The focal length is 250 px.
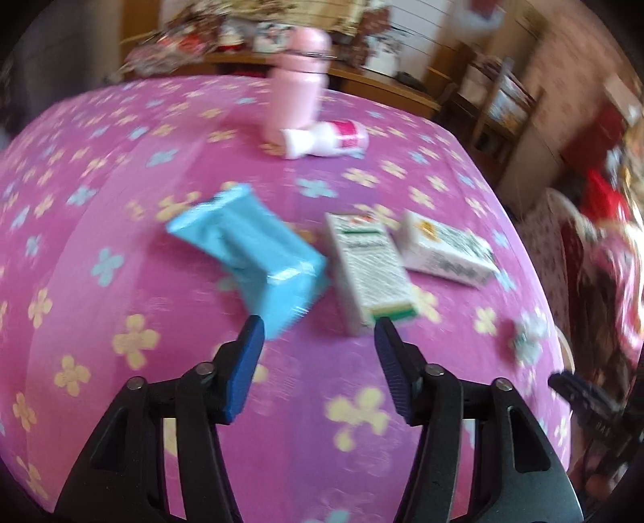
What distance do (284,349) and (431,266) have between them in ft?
0.499

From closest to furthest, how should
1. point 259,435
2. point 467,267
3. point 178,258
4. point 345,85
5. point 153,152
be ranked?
point 259,435 < point 178,258 < point 467,267 < point 153,152 < point 345,85

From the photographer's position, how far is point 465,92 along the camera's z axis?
1.038 metres

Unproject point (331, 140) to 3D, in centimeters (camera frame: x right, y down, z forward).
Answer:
(1.6, -15.3, 28.2)

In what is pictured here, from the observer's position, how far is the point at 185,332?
5.97 inches

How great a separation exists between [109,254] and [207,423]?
201 millimetres

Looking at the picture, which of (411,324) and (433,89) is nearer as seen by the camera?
(411,324)

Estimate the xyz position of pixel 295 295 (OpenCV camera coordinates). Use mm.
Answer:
(-16, 22, 173)

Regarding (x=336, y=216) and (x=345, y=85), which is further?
(x=345, y=85)

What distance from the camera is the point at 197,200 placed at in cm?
22.1

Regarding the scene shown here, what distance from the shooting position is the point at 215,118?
327 mm

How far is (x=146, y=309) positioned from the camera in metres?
0.151

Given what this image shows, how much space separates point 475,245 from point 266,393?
23.9cm

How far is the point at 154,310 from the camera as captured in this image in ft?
0.503

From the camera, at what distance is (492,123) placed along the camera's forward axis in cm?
96.9

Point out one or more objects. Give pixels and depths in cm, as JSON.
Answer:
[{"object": "blue packet", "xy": [254, 254], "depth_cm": 16.7}, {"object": "white-green box", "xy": [368, 274], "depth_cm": 18.3}, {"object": "white carton", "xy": [447, 252], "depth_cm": 20.5}]

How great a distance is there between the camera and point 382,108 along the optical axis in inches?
21.07

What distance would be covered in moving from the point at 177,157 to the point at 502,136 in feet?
5.300
